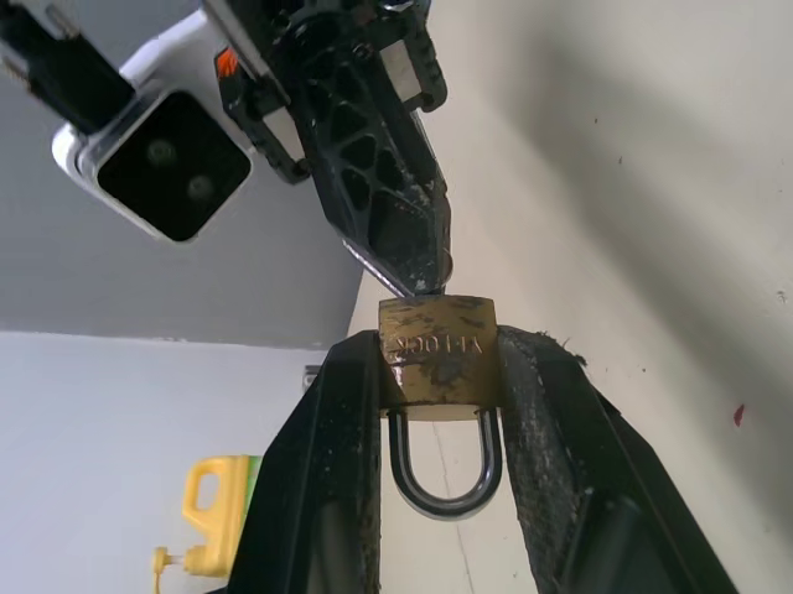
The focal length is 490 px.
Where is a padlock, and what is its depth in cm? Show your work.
Pixel: (439, 339)
Edge pixels: (441, 296), (441, 519)
Apparent size = 519 - 296 = 223 px
True size ≈ 4.2 cm
Distance = focal length × true size / apparent size = 490 × 4.2 / 223 = 9.2 cm
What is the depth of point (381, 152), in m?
0.10
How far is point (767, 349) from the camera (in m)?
0.14
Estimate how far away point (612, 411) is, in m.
0.07
